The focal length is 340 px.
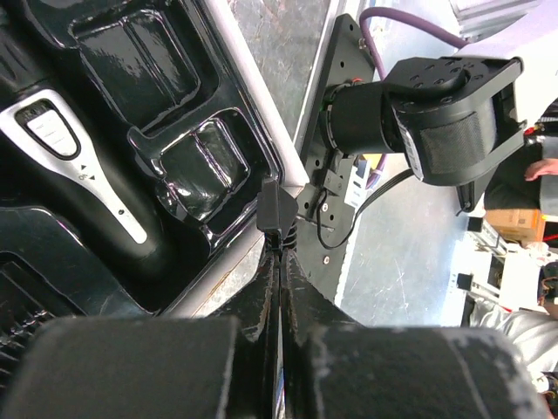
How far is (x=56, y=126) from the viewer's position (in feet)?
0.43

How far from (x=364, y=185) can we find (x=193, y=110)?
0.25 m

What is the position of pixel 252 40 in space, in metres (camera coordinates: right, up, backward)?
(-0.024, 0.128, -0.257)

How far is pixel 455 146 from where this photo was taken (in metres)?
0.22

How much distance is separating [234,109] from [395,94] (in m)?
0.12

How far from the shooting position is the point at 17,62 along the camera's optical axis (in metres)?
0.12

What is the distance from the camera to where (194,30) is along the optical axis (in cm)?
16.6

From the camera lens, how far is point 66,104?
0.13 meters

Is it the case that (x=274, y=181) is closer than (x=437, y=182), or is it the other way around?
(x=274, y=181)

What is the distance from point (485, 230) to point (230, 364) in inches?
30.36

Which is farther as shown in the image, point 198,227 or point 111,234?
point 198,227

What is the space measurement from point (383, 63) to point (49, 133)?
36.0 cm

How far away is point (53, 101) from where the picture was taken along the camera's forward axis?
13.0 centimetres

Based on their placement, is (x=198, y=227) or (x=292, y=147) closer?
(x=198, y=227)

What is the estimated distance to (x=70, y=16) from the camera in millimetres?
131

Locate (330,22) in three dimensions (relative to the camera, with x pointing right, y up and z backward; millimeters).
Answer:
(43, 177, -319)

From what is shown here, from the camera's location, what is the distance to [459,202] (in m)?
0.62

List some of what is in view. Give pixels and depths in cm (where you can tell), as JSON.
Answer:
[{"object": "tray", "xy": [112, 52], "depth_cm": 15.2}, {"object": "cardboard box", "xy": [513, 225]}]
